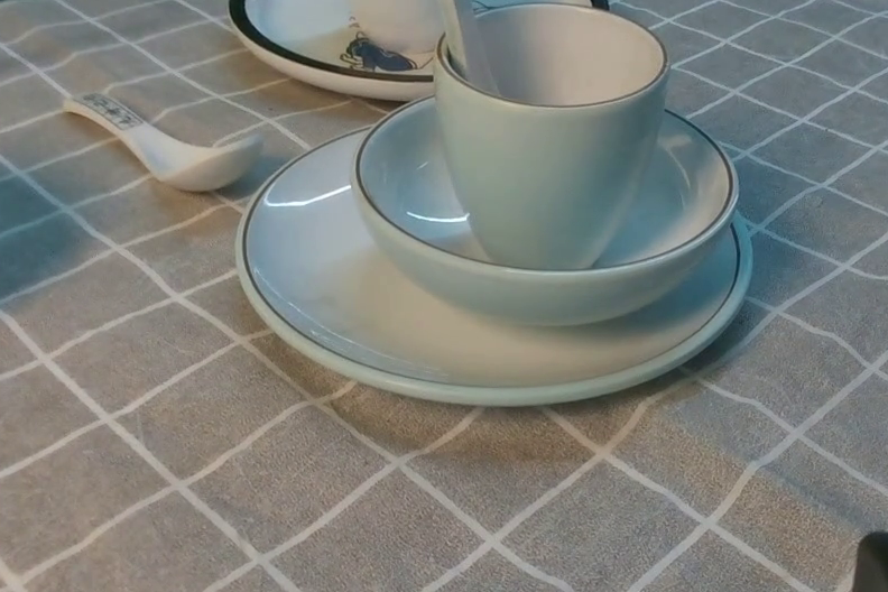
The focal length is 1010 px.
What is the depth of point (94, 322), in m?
0.343
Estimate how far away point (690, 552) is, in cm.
27.9
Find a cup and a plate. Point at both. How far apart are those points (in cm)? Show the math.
Cup: pixel (552, 144), depth ≈ 29.9 cm
Plate: pixel (293, 22), depth ≈ 52.0 cm
Difference in the image plane ≈ 16.9 cm
Depth difference = 52.0 − 29.9 = 22.1 cm
Total distance = √(difference in the image plane² + depth difference²) = √(16.9² + 22.1²) = 27.8 cm
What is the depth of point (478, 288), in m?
0.296
